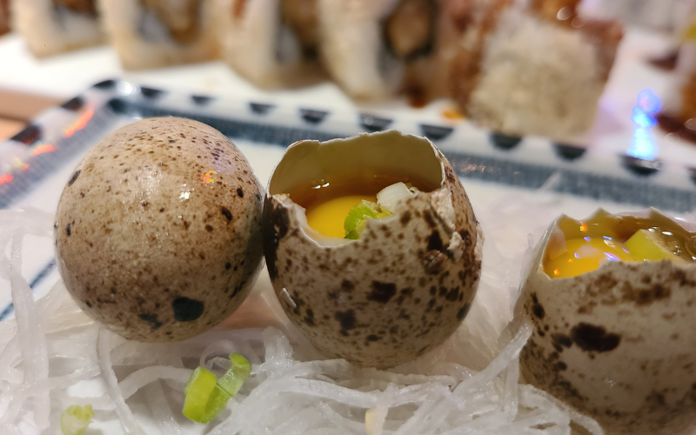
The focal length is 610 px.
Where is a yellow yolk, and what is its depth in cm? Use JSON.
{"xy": [585, 257], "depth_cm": 7.0}
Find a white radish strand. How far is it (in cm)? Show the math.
Pixel: (29, 336)
Opposite edges: (15, 231), (43, 428)
Size in the image = √((43 - 15)² + (428 - 231)²) = 199 px
True size ≈ 2.4 cm
Depth = focal length × true size / size in the image = 610 × 2.4 / 199 = 7.4 cm
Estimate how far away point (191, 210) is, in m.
0.07
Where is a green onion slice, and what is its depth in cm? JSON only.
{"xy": [213, 390], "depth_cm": 7.0}
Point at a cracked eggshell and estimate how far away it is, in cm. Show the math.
Pixel: (380, 264)
Opposite edges: (333, 141), (411, 358)
Size in the image = √((411 - 333)² + (358 - 141)²) = 231 px
True size ≈ 2.5 cm
Depth = focal length × true size / size in the image = 610 × 2.5 / 231 = 6.6 cm
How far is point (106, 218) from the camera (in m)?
0.07
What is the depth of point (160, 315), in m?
0.07
